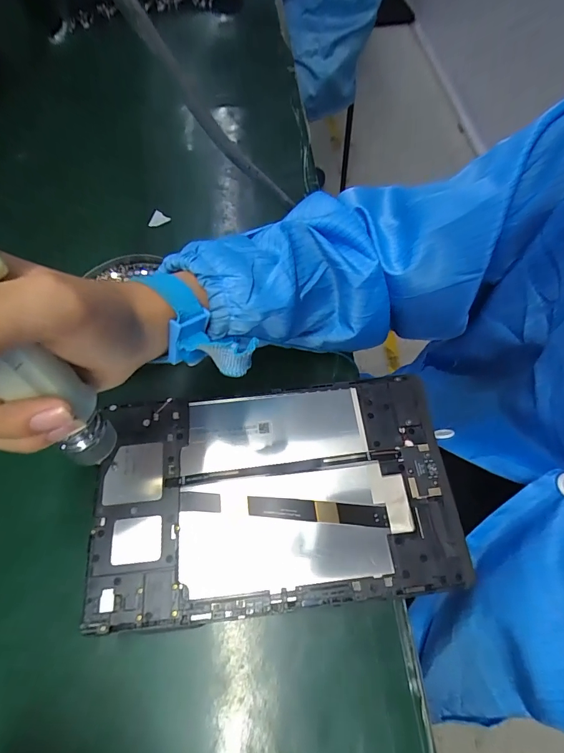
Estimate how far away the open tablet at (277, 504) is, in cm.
27.6
